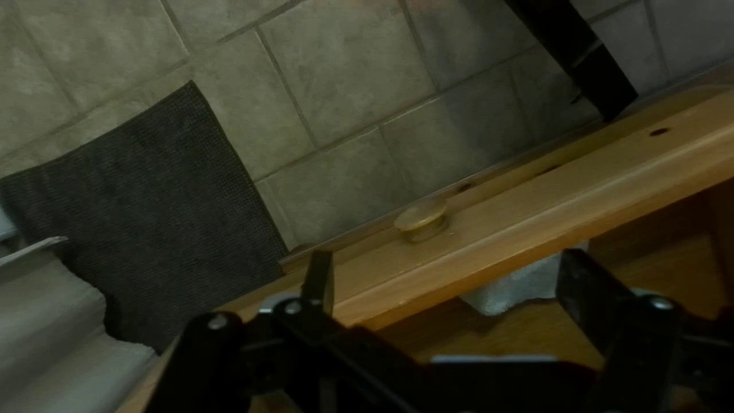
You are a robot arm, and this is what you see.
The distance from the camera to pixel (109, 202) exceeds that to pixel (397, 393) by 39.8in.
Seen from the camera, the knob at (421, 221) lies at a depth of 12.1in.
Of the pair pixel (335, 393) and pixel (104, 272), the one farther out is pixel (104, 272).
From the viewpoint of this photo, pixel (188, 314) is 45.6in away.
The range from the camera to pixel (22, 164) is 42.3in.
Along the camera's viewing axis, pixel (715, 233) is 14.9in out.
